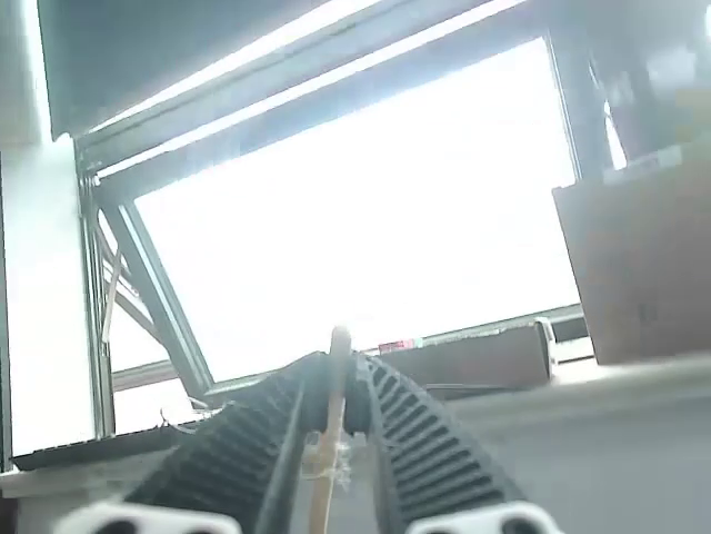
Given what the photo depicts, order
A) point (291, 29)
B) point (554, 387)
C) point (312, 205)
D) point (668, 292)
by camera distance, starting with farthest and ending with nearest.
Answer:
point (312, 205) > point (291, 29) > point (668, 292) > point (554, 387)

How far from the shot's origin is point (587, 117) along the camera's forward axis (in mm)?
715

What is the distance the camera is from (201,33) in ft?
2.297

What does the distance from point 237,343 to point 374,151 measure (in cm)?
46.5

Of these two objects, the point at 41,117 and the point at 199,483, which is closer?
the point at 199,483

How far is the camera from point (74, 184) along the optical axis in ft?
2.825

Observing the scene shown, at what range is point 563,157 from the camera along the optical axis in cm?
76.0

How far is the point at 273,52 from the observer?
2.542 ft

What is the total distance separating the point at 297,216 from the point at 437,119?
289mm

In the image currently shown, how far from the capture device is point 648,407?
1.394 feet

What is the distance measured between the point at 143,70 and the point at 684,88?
0.712 metres

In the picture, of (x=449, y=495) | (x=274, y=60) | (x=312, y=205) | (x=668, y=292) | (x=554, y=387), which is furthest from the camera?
(x=312, y=205)

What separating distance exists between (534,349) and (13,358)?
0.715 meters

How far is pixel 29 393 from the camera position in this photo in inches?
28.91

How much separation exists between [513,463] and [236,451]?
0.435m

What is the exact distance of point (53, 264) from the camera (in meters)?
0.804

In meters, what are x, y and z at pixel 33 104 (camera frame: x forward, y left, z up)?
(0.807, 0.539, 0.263)

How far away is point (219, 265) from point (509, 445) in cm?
65.5

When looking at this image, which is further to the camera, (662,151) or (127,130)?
(127,130)

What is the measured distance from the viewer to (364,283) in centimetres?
89.1

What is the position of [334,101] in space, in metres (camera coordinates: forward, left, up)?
(0.798, 0.053, 0.263)

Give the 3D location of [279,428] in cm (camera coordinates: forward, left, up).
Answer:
(9.7, 1.7, -3.1)
